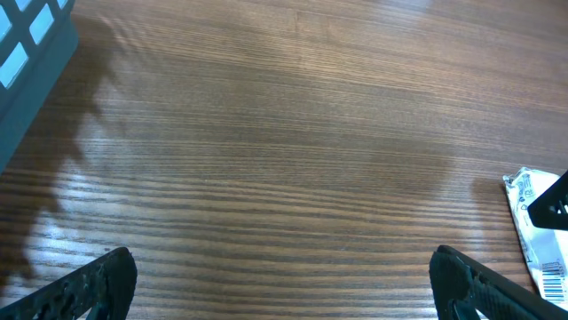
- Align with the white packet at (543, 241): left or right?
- Right
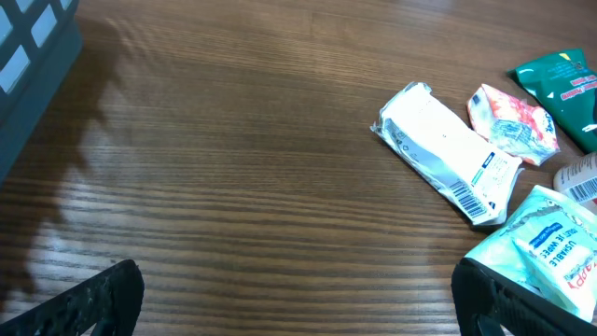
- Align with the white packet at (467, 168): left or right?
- Right
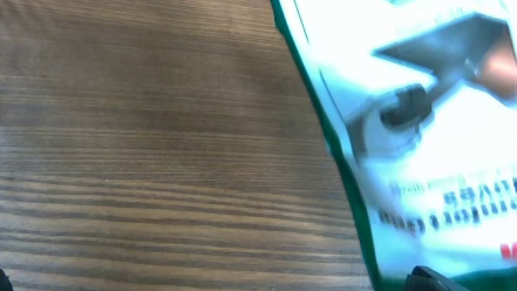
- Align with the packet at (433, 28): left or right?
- Right
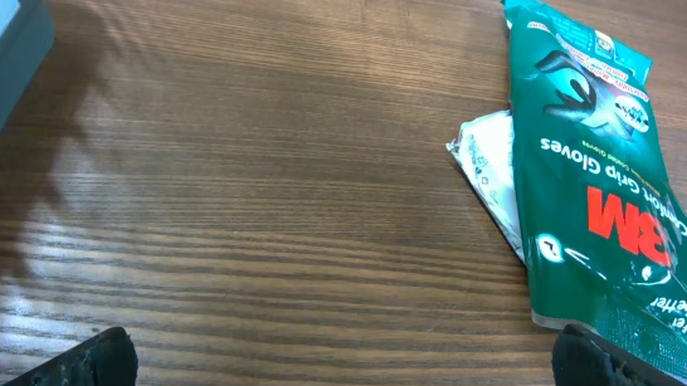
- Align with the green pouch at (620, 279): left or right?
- Right
